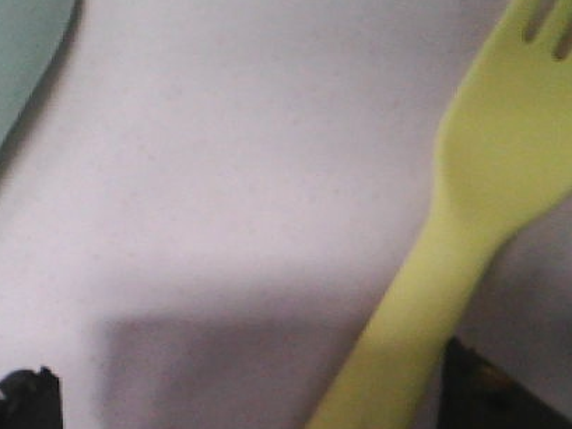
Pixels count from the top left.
distance the surface at [217, 270] to the surface at [358, 331] (centimetres): 3.1
sensor-to-surface at [529, 46] distance (centimetres): 12.5
distance from camera to the surface at [358, 331] (centimetres): 13.8
the surface at [217, 270] camera range (centimetres): 14.2
closer: the surface at [27, 372] or the surface at [550, 281]: surface at [27, 372]
distance camera to the surface at [439, 125] (centimetres): 13.5
the surface at [340, 104] depth from viewpoint (centimetres): 13.9
